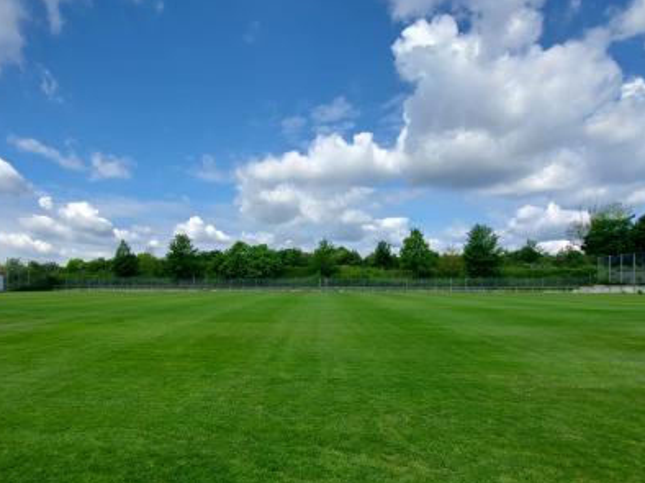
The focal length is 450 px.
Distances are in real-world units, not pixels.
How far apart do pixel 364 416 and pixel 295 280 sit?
6488 centimetres

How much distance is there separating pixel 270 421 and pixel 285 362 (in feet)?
13.0

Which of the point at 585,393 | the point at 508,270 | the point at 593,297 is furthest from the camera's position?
the point at 508,270

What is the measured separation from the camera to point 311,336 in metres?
13.7

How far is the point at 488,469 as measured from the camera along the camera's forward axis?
4.49 meters

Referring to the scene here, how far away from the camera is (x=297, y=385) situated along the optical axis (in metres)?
7.54

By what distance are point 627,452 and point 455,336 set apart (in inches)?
353

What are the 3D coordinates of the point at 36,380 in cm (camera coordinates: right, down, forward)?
(-513, 251, 718)

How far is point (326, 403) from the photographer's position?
257 inches

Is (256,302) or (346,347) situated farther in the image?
(256,302)

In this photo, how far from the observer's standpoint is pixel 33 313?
21117 millimetres

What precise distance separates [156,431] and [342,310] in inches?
810

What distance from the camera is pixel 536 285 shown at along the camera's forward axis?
68450mm

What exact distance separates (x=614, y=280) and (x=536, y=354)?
62276 mm

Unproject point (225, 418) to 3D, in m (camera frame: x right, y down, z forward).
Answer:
(-1.31, 2.39, 5.65)

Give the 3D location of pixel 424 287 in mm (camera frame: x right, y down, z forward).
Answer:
(14987, 7405, 69953)

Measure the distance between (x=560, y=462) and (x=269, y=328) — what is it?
11.8m

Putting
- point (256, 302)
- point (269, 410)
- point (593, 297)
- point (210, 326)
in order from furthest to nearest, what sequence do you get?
point (593, 297), point (256, 302), point (210, 326), point (269, 410)

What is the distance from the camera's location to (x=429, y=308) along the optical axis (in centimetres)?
2627

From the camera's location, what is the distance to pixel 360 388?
292 inches

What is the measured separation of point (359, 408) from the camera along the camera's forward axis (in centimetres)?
632

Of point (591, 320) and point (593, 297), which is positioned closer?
point (591, 320)

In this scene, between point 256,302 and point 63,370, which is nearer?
point 63,370
